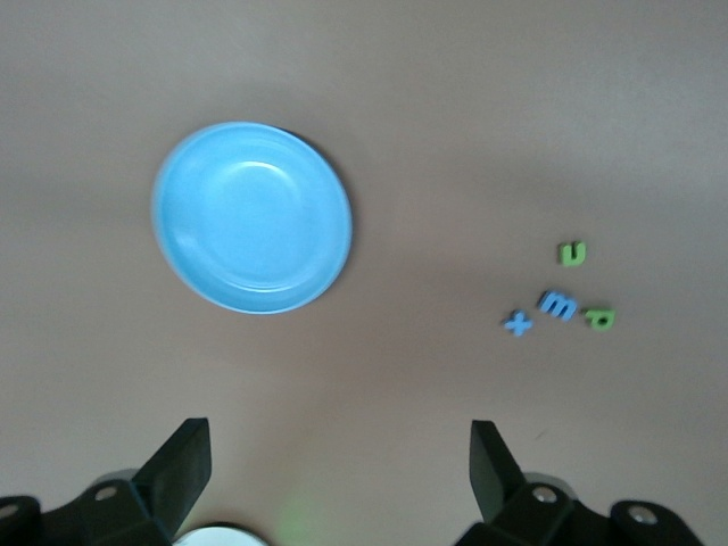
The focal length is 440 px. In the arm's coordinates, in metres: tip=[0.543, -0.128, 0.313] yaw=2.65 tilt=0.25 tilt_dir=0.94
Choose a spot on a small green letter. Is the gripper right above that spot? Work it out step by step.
Small green letter: pixel (600, 319)
Where the gripper would land: (367, 234)
Error right in the picture ~ 0.262 m
Error up in the picture ~ -0.101 m
Picture right, in the arm's axes = (cos(yaw), sin(yaw)) = (cos(2.65), sin(2.65)) = (-0.882, 0.472)
Picture up, in the arm's axes = (-sin(yaw), cos(yaw)) = (-0.472, -0.882)
Move = error right * picture right + error up * picture up = 0.262 * (-0.882, 0.472) + (-0.101) * (-0.472, -0.882) = (-0.183, 0.213) m
Goal = tip + move = (0.543, -0.128) + (-0.183, 0.213) = (0.360, 0.085) m
Distance to move = sqrt((-0.183)**2 + 0.213**2) = 0.281 m
Lined up (within 0.02 m)? 0.281 >= 0.02, so no
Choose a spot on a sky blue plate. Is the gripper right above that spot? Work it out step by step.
Sky blue plate: pixel (251, 213)
Where the gripper would land: (367, 234)
Error right in the picture ~ -0.121 m
Error up in the picture ~ 0.026 m
Picture right, in the arm's axes = (cos(yaw), sin(yaw)) = (cos(2.65), sin(2.65)) = (-0.882, 0.472)
Picture up, in the arm's axes = (-sin(yaw), cos(yaw)) = (-0.472, -0.882)
Move = error right * picture right + error up * picture up = -0.121 * (-0.882, 0.472) + 0.026 * (-0.472, -0.882) = (0.094, -0.080) m
Goal = tip + move = (0.543, -0.128) + (0.094, -0.080) = (0.637, -0.208) m
Distance to move = sqrt(0.094**2 + (-0.080)**2) = 0.123 m
Lined up (within 0.02 m)? 0.123 >= 0.02, so no
